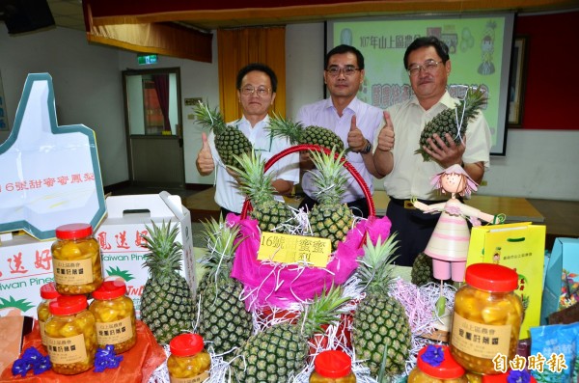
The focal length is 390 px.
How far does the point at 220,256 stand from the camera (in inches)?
42.6

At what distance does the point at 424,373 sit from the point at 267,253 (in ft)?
1.66

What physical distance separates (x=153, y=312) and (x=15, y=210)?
1.65 ft

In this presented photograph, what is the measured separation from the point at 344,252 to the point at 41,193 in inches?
35.4

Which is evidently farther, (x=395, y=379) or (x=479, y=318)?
(x=395, y=379)

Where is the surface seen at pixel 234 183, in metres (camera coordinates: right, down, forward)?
(-0.31, -0.04, 2.19)

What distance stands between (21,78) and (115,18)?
302 cm

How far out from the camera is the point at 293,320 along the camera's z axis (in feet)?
3.43

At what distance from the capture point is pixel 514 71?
6012 mm

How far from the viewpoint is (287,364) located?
2.89 feet

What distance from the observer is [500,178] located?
21.0ft

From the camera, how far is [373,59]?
632cm

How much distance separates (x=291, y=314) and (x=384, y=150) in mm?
1186

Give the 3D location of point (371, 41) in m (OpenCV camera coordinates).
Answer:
(1.31, -2.40, 6.24)

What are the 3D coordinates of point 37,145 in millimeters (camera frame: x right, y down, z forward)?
(-737, -135, 1139)

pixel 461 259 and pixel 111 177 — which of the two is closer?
pixel 461 259

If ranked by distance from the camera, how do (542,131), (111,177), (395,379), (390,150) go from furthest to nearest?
(111,177) > (542,131) > (390,150) > (395,379)

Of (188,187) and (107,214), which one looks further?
(188,187)

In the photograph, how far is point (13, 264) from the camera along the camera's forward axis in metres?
1.15

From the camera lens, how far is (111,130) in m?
7.83

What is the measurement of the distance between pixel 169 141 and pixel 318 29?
3.70m

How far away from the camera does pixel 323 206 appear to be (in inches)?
47.5

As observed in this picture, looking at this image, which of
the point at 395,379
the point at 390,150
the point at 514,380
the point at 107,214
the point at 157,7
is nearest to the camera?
the point at 514,380
